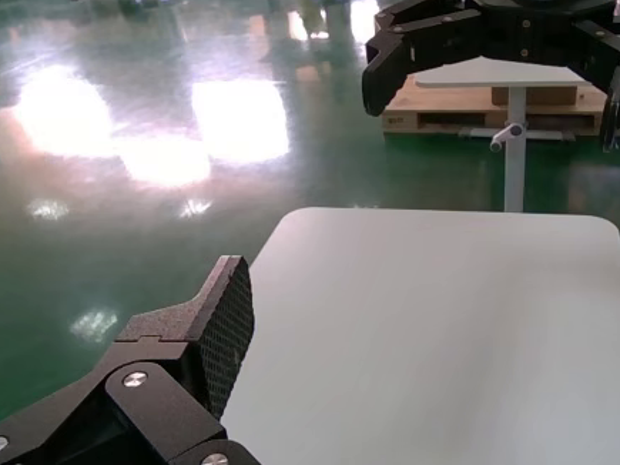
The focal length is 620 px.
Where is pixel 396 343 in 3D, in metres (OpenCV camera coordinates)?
(0.111, 0.140, 0.775)

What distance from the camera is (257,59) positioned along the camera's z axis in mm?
4231

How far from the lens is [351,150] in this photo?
3.10 m

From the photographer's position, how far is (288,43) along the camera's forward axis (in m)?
4.47

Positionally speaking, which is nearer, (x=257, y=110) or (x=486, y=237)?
(x=486, y=237)

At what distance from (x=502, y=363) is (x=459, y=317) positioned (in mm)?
92

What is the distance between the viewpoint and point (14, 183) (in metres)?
3.02

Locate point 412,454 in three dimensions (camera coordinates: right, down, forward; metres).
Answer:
(0.109, 0.234, 0.643)

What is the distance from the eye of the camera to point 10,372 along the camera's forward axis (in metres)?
2.03

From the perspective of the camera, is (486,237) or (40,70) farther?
(40,70)

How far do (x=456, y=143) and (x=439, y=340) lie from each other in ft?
8.12

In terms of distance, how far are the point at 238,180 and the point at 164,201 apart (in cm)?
33.9

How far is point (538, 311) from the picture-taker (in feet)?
2.64

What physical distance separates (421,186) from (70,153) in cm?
173.9

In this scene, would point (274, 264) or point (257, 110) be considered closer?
point (274, 264)

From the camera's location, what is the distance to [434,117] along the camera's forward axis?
9.930 ft

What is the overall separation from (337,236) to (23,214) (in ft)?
7.19

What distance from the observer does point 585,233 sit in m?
0.95

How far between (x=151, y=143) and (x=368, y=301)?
2629 millimetres

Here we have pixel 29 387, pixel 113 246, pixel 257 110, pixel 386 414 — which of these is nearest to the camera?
pixel 386 414

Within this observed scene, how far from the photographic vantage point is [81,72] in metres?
4.15

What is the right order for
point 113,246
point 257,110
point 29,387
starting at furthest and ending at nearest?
point 257,110, point 113,246, point 29,387

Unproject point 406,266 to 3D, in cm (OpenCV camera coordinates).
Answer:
(14.4, 4.9, 90.2)
